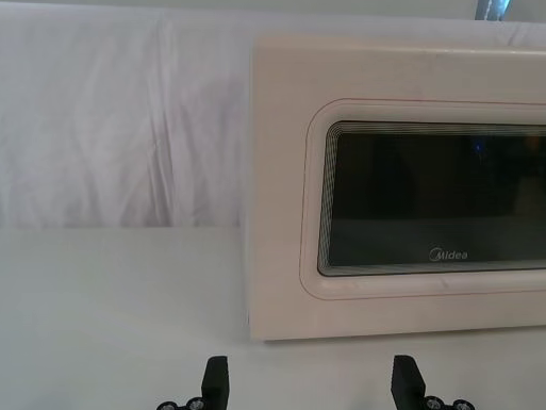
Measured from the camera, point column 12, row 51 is 0.60 m away.
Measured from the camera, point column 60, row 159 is 0.65 m away.
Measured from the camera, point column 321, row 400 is 0.31 m away.
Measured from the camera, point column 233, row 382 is 0.33 m away.
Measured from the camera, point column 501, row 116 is 0.31 m away.
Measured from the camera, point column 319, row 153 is 0.30 m away.
